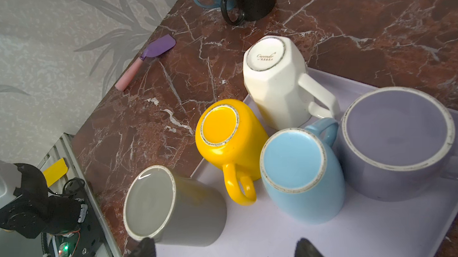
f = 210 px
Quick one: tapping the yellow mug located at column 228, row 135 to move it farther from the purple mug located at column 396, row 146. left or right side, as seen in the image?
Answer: right
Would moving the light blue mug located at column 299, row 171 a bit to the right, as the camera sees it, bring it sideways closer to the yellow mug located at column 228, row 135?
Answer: no
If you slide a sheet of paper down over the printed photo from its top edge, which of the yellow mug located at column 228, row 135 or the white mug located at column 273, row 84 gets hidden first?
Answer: the white mug
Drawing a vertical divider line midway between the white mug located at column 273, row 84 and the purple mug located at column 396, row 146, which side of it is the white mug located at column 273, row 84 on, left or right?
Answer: left
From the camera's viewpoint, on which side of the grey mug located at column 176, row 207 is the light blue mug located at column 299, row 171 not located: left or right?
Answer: left
